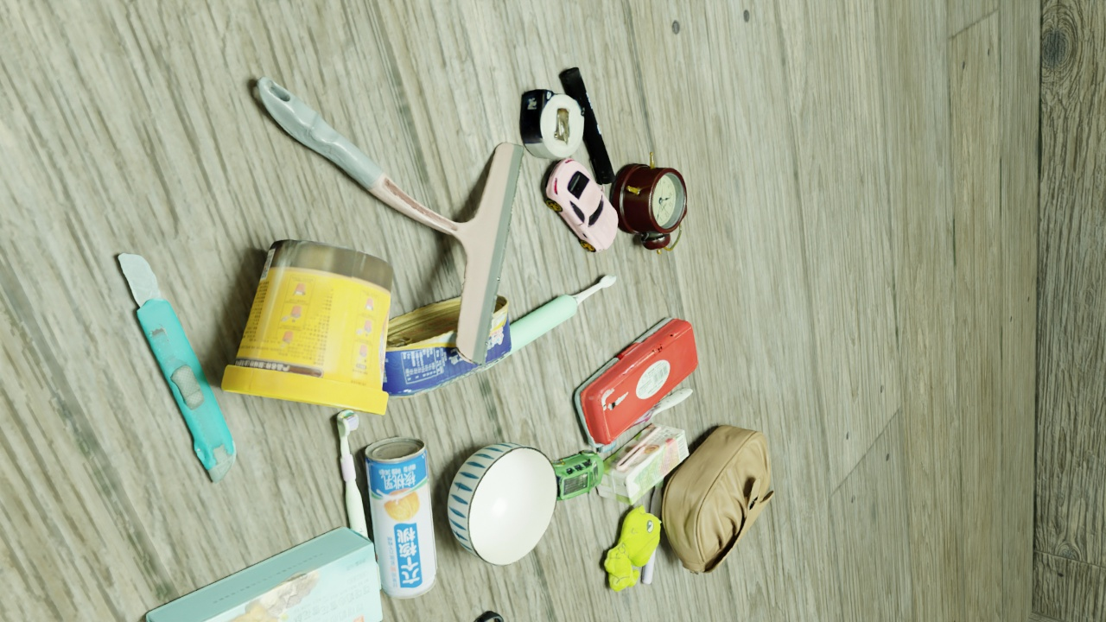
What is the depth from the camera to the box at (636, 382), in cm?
95.5
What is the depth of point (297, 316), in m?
0.540
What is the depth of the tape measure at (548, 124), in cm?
80.2
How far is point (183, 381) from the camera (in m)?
0.567
